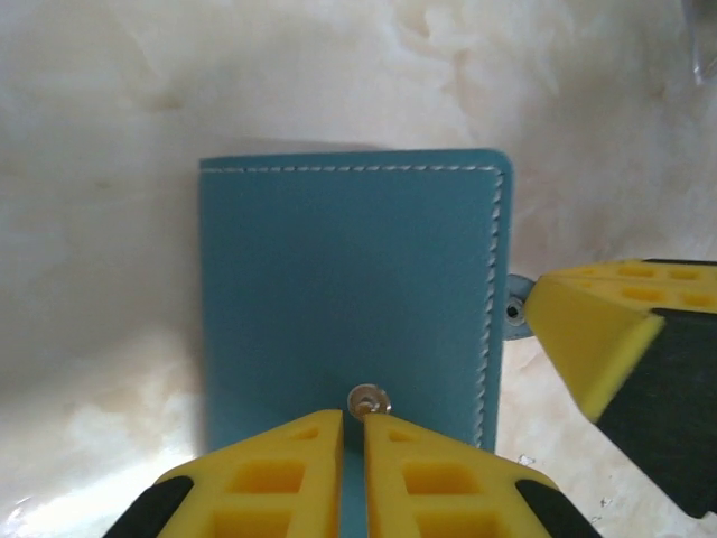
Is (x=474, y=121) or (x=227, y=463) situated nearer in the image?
(x=227, y=463)

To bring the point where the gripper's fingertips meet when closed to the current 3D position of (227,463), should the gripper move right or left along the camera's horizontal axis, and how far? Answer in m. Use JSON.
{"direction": "left", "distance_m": 0.020}

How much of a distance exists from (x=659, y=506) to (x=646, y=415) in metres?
0.223

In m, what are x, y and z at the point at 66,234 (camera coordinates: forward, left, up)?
(0.103, 0.067, 0.009)

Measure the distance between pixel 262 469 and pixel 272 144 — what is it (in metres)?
0.088

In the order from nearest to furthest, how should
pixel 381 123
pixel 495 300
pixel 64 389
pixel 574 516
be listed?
1. pixel 574 516
2. pixel 495 300
3. pixel 64 389
4. pixel 381 123

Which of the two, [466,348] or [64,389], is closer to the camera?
[466,348]

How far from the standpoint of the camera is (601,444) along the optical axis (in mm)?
229

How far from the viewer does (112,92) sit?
4.12 inches

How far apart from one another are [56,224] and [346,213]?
0.069 meters

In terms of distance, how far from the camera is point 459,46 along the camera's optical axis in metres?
0.154

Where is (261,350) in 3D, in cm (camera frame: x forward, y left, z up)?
(10.4, 2.1, -1.8)

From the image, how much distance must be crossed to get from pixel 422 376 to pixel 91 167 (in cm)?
9.1

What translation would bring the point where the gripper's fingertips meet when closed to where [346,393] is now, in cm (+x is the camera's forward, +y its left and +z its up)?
(0.3, 0.2, 0.8)

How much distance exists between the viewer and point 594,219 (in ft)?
0.672

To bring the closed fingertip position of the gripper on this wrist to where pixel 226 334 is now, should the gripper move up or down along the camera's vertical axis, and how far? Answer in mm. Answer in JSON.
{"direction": "up", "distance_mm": 19}

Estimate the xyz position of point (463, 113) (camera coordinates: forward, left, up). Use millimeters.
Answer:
(159, -41, 57)

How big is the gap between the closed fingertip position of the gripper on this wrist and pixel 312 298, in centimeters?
3.0

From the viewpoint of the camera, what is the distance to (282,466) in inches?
2.77

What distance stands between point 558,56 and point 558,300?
11.3 cm

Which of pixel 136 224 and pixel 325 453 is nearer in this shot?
pixel 325 453

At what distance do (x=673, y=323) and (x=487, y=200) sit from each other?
0.196 ft

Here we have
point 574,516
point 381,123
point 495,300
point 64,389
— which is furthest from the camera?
point 381,123

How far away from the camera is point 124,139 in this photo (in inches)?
4.22

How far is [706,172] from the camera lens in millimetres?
254

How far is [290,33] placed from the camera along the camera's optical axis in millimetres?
124

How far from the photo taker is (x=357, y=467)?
0.096 m
